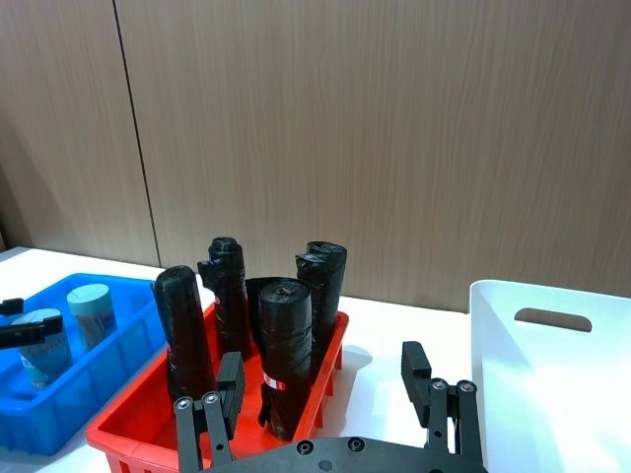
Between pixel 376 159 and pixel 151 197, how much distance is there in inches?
16.39

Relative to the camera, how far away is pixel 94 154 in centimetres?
71.0

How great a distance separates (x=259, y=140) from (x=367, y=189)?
183 millimetres

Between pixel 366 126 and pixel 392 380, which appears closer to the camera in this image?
pixel 392 380

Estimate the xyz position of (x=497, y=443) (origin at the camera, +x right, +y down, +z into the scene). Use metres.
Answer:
(0.182, 0.205, 0.380)

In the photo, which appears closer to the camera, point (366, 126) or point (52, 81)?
point (366, 126)

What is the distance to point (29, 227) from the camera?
83.5cm

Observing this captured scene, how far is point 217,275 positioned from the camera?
0.447 metres

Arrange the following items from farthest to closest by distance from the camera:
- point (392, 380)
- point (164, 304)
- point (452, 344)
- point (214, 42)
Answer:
1. point (214, 42)
2. point (452, 344)
3. point (392, 380)
4. point (164, 304)

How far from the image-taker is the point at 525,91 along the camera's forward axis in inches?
18.40

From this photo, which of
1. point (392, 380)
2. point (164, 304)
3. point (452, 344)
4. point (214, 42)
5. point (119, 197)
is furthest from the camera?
point (119, 197)

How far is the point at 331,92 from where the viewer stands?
542 millimetres

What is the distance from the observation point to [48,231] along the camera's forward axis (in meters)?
0.820

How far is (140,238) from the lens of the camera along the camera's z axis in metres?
0.750

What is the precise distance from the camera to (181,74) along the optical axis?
23.80 inches

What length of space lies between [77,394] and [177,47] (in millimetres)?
494

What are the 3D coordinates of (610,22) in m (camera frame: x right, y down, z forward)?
(0.322, -0.233, 0.418)

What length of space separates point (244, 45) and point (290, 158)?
173 mm

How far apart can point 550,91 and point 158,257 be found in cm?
69.1

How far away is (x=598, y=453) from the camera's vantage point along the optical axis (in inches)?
14.49

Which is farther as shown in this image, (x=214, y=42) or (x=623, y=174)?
(x=214, y=42)

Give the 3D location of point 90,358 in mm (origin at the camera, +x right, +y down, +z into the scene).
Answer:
(-230, 125, 397)

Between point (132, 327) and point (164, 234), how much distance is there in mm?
300
